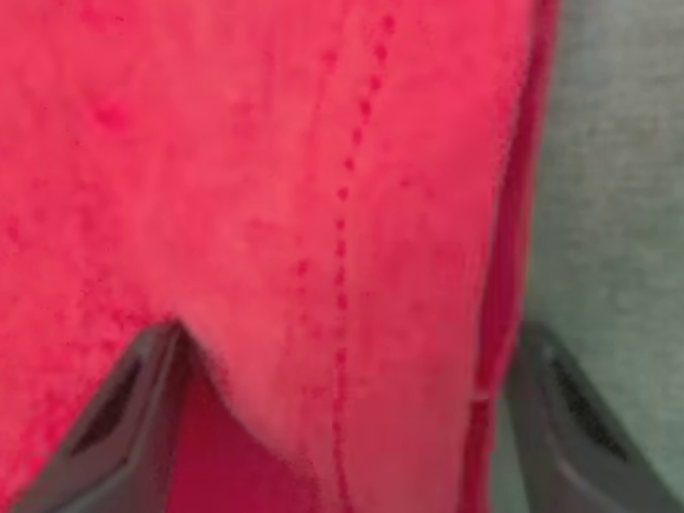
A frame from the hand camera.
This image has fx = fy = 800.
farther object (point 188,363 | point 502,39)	Point 188,363
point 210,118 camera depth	93 mm
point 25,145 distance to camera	107 mm
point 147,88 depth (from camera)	97 mm
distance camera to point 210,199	94 mm
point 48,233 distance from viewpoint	108 mm
